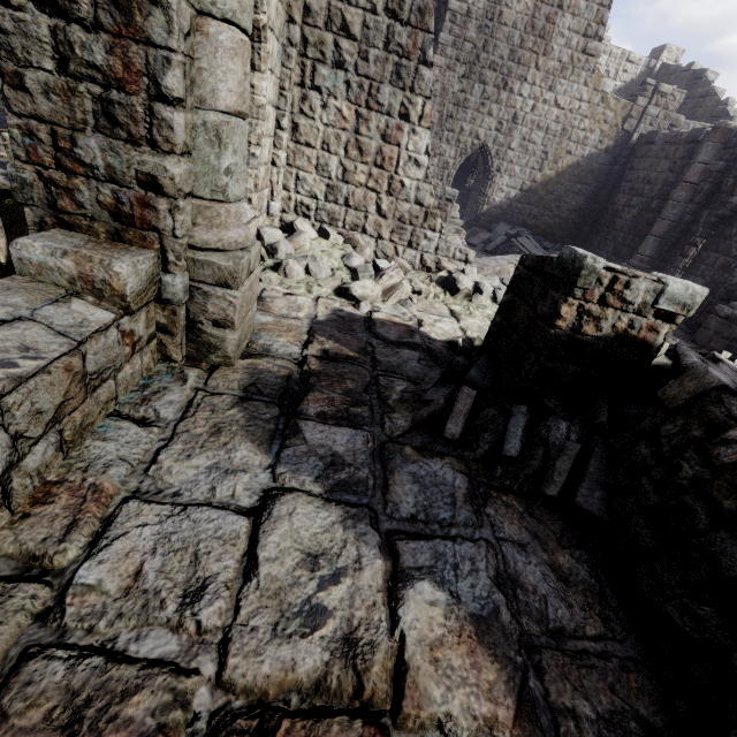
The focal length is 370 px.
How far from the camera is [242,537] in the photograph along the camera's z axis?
8.32 ft

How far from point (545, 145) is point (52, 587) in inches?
814

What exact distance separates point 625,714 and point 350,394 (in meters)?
3.27

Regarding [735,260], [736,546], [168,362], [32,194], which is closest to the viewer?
[736,546]

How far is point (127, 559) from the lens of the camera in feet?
7.36

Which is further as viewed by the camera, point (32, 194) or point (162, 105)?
point (32, 194)

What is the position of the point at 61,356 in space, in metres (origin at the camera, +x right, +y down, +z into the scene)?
(-2.04, -0.08, 2.45)

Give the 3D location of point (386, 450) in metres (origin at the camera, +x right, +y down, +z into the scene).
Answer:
(0.18, 0.81, 3.64)

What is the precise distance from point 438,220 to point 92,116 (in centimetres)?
700

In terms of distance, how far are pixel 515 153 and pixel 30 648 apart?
20.3 meters

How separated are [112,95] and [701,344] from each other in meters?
14.5

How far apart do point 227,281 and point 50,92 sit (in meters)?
1.80

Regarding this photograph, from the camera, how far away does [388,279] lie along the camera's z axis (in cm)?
745

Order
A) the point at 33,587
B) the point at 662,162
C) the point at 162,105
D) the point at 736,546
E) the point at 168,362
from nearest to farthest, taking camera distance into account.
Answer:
the point at 33,587 → the point at 736,546 → the point at 162,105 → the point at 168,362 → the point at 662,162

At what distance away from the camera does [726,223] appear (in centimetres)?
1199

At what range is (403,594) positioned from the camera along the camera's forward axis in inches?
97.5

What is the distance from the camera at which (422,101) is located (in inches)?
292

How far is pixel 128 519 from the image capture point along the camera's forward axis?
8.03 ft

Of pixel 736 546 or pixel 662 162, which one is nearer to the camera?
pixel 736 546

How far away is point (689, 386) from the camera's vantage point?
3.20 metres

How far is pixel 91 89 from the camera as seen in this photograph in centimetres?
276

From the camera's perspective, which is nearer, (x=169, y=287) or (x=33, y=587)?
(x=33, y=587)

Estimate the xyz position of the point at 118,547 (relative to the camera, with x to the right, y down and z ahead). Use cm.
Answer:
(-155, 111, 229)
